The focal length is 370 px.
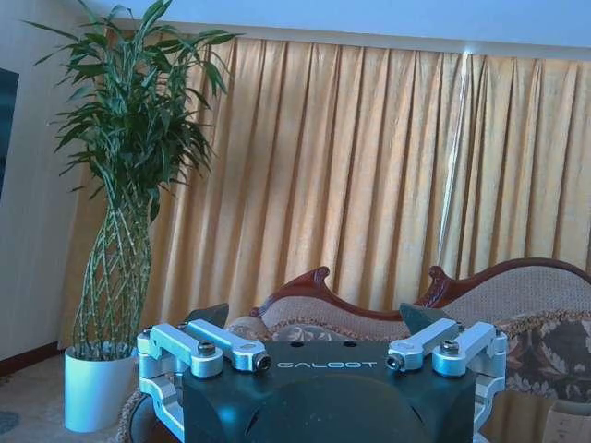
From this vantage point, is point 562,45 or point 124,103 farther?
point 562,45

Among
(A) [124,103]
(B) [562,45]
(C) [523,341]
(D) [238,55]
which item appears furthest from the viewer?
(D) [238,55]

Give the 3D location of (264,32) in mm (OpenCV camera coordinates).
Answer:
(-212, -1277, 2388)

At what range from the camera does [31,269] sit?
2.236 metres

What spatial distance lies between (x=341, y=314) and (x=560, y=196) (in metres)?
1.635

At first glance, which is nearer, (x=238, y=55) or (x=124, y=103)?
(x=124, y=103)

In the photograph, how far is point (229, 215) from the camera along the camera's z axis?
2447 mm

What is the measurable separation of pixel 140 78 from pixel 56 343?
1.882 m

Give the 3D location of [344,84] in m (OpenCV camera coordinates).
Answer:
(0.320, -0.939, 2.403)

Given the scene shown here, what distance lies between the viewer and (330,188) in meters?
2.386

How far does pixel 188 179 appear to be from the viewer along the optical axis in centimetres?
247.9

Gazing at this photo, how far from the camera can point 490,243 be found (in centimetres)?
229.5

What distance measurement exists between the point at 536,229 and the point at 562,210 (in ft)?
0.641

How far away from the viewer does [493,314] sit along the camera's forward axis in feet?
5.450

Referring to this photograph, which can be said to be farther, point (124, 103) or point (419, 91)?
point (419, 91)

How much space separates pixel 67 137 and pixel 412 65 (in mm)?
2042

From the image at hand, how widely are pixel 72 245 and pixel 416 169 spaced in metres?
2.379

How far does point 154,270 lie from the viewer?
8.005 ft

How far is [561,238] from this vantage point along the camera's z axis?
223.5 centimetres

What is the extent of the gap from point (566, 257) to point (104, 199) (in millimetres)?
3012

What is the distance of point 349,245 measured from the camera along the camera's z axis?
234.4 cm

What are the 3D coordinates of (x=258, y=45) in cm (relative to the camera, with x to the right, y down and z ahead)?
(-26.3, -123.2, 247.0)

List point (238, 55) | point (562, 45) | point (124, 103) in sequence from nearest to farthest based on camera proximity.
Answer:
point (124, 103)
point (562, 45)
point (238, 55)
